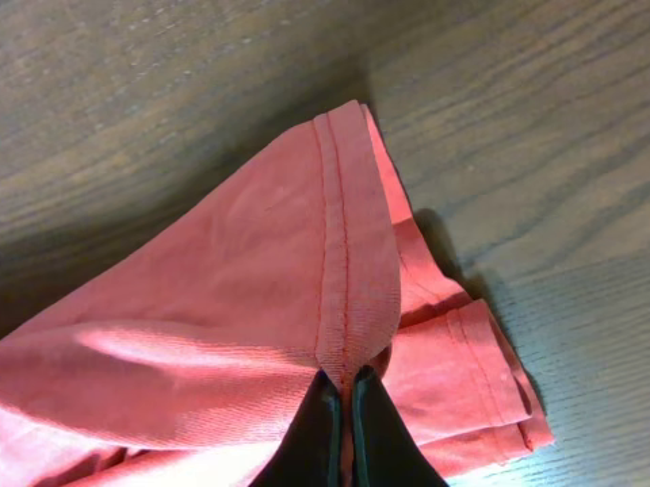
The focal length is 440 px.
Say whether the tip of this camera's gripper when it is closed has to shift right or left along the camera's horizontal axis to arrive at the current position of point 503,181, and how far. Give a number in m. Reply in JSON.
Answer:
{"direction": "right", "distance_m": 0.075}

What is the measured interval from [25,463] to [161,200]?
0.598 feet

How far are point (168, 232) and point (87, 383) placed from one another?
9.0 cm

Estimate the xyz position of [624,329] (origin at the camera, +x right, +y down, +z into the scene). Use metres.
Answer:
(0.145, 0.042, 0.205)

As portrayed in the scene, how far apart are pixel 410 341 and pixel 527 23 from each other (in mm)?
145

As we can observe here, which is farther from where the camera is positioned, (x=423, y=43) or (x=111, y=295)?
(x=111, y=295)

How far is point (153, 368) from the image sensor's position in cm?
21.8

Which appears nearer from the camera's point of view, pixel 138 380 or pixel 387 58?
pixel 387 58

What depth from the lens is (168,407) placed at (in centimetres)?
21.7

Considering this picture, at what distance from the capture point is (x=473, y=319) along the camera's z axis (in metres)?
0.205

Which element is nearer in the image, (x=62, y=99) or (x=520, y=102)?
(x=520, y=102)

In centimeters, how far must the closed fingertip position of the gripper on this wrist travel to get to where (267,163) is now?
12.4

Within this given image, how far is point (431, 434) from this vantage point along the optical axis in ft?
0.726

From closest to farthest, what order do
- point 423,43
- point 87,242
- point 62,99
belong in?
point 423,43
point 62,99
point 87,242

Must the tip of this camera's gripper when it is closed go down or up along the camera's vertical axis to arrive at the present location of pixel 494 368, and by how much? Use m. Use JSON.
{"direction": "down", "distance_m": 0.026}

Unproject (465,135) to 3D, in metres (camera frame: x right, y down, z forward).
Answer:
(0.060, -0.046, 0.186)

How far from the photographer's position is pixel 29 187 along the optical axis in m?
0.221

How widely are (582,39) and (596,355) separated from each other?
14.6 centimetres

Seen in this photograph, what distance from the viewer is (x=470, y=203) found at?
19.5cm

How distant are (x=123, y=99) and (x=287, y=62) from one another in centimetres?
7.7

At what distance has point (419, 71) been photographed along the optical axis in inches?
7.10

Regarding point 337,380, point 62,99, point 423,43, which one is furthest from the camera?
point 62,99

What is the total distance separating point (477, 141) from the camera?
0.186 m

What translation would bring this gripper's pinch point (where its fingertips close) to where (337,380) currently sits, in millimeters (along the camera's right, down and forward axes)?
(-1, -7, -6)

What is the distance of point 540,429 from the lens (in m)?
0.223

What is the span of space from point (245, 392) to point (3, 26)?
0.195m

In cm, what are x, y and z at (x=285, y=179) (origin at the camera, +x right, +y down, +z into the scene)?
(-1.7, -2.8, 19.2)
